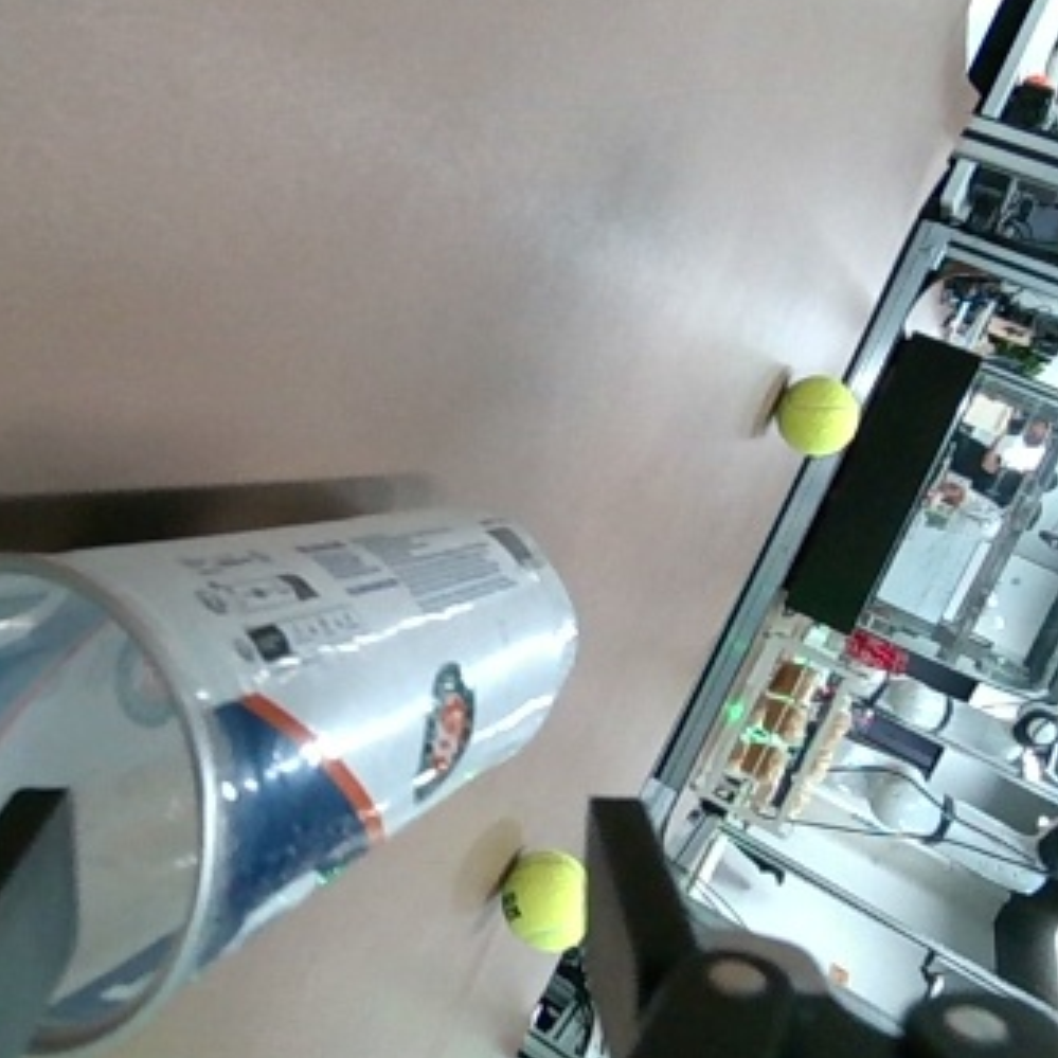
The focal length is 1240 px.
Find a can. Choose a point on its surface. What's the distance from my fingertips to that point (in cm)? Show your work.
Where the fingertips would meet: pixel (329, 892), depth ≈ 16.4 cm
Can: pixel (252, 700), depth ≈ 19.2 cm
Ahead = object depth - fingertip depth = 19.2 - 16.4 = 2.8 cm
Right of the fingertips ≈ -1.4 cm
Down from the fingertips ≈ -2.0 cm
Straight-line distance = √(ahead² + right² + down²) = √(2.8² + (-1.4)² + (-2.0)²) = 3.7 cm
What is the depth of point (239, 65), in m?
0.221
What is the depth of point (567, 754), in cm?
85.8
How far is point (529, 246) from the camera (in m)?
0.384
